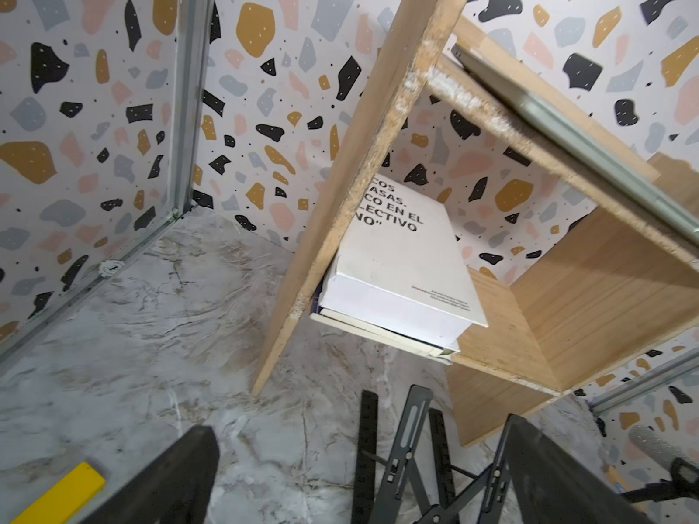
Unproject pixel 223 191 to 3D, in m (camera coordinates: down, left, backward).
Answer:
(-0.135, 0.256, -0.626)

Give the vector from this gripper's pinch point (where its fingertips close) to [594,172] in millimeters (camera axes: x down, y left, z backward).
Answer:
(-115, -172, -112)

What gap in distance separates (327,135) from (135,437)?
1.561 feet

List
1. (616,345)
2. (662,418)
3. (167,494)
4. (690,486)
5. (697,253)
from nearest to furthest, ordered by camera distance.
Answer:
(167,494) < (697,253) < (616,345) < (690,486) < (662,418)

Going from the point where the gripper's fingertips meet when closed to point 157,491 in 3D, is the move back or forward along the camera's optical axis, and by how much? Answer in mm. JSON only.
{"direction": "back", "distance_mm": 26}

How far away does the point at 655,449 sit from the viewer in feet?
1.506

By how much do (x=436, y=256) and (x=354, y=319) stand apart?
116mm

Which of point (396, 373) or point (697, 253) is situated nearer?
point (697, 253)

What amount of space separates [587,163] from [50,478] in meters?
0.536

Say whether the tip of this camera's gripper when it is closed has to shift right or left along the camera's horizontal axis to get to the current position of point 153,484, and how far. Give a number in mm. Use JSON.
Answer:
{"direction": "left", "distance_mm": 50}

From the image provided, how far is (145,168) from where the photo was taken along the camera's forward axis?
1.709 ft

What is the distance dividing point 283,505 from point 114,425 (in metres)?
0.215

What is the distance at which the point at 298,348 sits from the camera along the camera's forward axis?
1.668 feet

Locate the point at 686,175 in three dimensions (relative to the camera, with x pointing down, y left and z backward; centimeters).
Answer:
(-9.7, -40.3, -33.4)

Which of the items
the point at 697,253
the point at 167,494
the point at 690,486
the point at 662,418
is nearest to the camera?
the point at 167,494

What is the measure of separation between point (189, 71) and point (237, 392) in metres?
0.465

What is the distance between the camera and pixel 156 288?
0.480 metres

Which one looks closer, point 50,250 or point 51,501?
point 51,501

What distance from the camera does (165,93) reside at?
0.486 meters

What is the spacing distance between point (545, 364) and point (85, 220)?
0.695 metres

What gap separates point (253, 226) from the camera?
667mm

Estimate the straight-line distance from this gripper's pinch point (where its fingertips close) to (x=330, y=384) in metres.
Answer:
0.418

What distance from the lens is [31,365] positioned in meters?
0.354

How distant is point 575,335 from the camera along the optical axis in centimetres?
38.9

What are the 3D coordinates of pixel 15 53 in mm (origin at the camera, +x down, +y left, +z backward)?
(-179, 305, -296)

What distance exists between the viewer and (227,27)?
1.509 ft

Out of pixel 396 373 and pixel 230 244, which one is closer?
pixel 396 373
